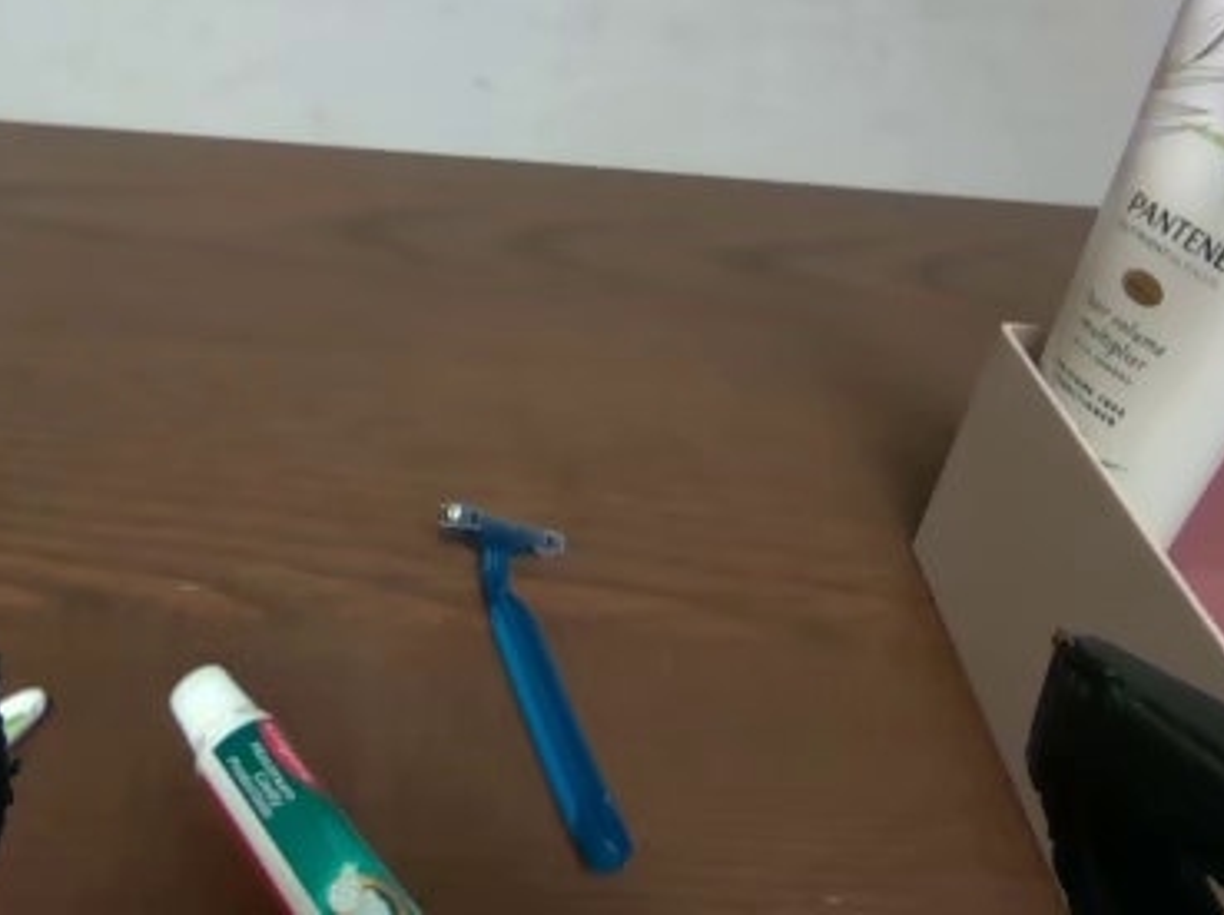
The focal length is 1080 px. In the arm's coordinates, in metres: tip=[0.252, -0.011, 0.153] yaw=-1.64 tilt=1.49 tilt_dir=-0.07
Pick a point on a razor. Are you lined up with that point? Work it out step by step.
Razor: at (535, 684)
Spot straight below the gripper: below the image
Gap right in the image: about 0.030 m
Gap up in the image: about 0.142 m
Image right, in the arm's axes = (cos(yaw), sin(yaw)) = (cos(-1.64), sin(-1.64)) = (-0.069, -0.998)
Image up, in the arm's axes = (-sin(yaw), cos(yaw)) = (0.998, -0.069)
Move = gap right * image right + gap up * image up = 0.030 * (-0.069, -0.998) + 0.142 * (0.998, -0.069) = (0.140, -0.040) m
Goal = tip + move = (0.252, -0.011) + (0.140, -0.040) = (0.392, -0.051) m
Distance to move = sqrt(0.140^2 + (-0.040)^2) = 0.146 m
Lined up (within 0.02 m)? 0.146 >= 0.02, so no
